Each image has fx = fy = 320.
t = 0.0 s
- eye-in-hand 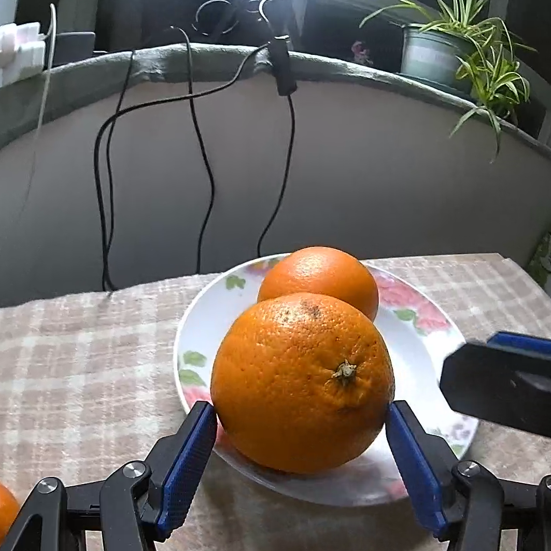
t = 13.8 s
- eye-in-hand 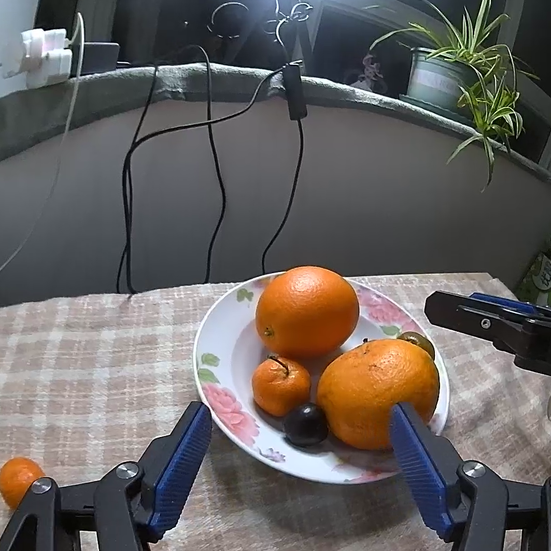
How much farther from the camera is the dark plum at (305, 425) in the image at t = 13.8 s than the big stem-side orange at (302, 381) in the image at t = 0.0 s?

7.2 cm

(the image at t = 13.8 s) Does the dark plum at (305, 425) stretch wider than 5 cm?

No

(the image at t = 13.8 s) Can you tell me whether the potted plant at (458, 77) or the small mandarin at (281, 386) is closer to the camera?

The small mandarin

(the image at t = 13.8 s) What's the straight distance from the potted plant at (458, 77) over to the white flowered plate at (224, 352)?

Approximately 52.5 cm

